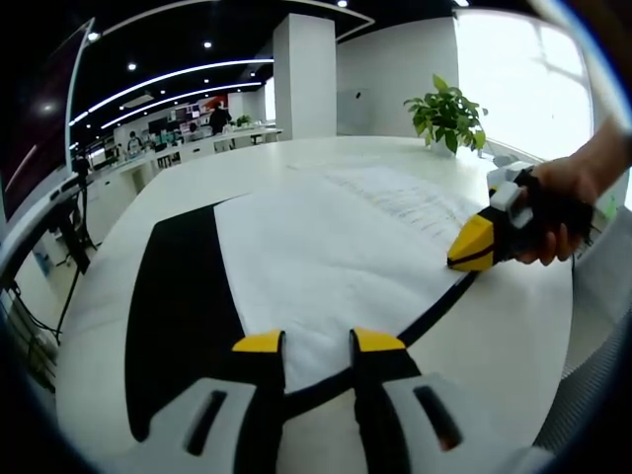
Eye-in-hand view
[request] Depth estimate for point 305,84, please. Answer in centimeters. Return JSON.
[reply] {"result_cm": 227.5}
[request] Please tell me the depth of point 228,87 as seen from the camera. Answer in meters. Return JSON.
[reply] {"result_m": 4.997}
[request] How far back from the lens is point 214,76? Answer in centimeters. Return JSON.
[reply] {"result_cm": 420.3}
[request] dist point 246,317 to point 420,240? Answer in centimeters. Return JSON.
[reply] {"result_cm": 17.4}
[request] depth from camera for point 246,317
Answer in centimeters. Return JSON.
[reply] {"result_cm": 13.4}
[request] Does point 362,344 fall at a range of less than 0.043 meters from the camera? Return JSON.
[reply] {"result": false}
